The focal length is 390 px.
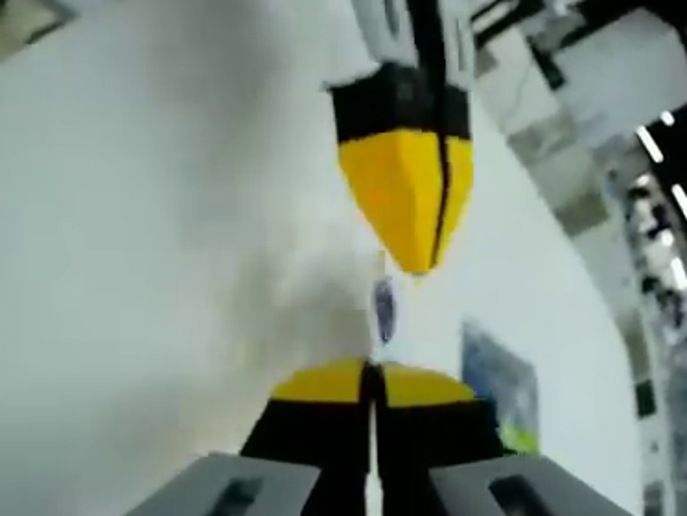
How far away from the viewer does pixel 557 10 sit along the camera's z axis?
0.453 metres

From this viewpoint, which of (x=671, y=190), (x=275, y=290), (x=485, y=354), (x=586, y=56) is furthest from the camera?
(x=671, y=190)

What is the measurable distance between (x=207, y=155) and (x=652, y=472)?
96.14 inches

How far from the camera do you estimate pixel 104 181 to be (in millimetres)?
114

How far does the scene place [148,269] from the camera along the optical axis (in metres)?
0.119

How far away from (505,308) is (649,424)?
2.221m

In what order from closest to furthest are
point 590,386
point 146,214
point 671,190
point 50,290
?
point 50,290
point 146,214
point 590,386
point 671,190

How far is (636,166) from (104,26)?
578.1cm

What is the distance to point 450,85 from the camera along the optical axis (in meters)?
0.129

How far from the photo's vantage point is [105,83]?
0.120m

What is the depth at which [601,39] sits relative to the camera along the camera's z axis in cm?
305.7

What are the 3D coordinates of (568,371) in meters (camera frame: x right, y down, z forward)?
(0.254, 0.143, 0.390)

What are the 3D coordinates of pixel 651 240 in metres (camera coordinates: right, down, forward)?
(3.901, -0.046, 3.884)

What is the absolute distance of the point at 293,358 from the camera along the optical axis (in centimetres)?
15.1

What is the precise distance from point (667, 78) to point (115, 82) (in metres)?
4.735

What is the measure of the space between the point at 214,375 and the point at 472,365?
174 mm

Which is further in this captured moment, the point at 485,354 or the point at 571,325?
the point at 571,325

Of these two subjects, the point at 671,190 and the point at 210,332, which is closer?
the point at 210,332

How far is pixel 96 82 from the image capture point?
117 millimetres

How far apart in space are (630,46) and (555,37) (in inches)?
44.94

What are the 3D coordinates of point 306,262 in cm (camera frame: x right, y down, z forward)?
(-1.6, 0.2, 17.2)

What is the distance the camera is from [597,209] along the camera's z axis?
2613mm
